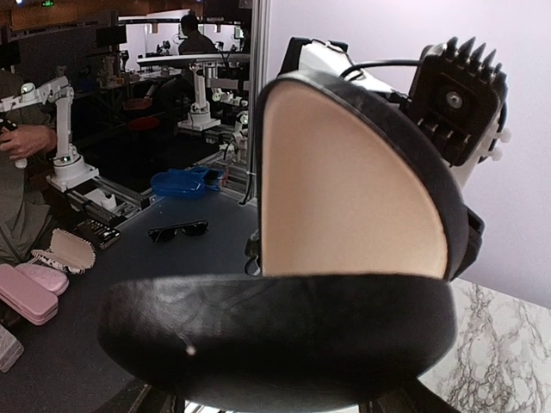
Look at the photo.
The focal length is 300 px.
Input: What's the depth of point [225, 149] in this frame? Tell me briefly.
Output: In camera coordinates, point [225, 149] has a depth of 1032 millimeters.
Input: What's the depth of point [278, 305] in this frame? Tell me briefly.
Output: In camera coordinates, point [278, 305] has a depth of 53 millimeters.
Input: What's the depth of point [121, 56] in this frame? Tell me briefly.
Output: In camera coordinates, point [121, 56] has a depth of 2639 millimeters.
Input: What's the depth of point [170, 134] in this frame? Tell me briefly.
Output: In camera coordinates, point [170, 134] has a depth of 3125 millimeters.
